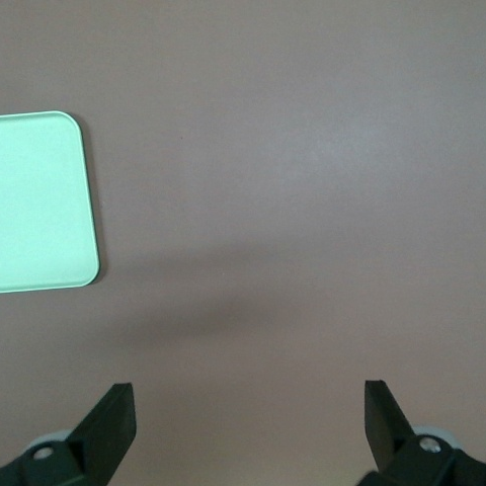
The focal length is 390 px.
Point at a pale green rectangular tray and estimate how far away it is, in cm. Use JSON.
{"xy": [22, 233], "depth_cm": 60.3}
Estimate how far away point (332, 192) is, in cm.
59.8
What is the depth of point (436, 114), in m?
0.582
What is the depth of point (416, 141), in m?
0.587
